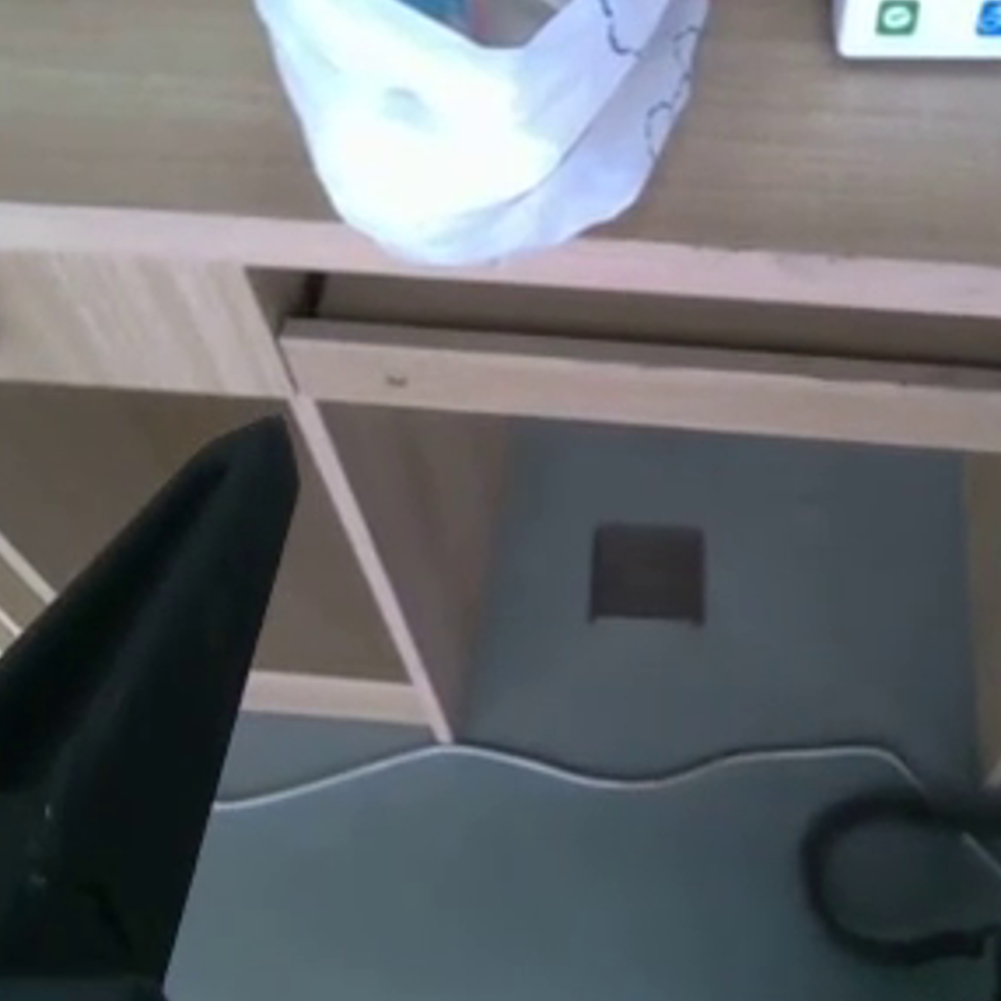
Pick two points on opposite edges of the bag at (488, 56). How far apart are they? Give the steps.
Physical size ≈ 16.5 cm
Endpoints: (274, 56), (691, 56)
Size in pixels = 691 − 274 = 417 px
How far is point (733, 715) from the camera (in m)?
1.132
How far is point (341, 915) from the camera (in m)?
1.036
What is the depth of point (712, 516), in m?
1.252
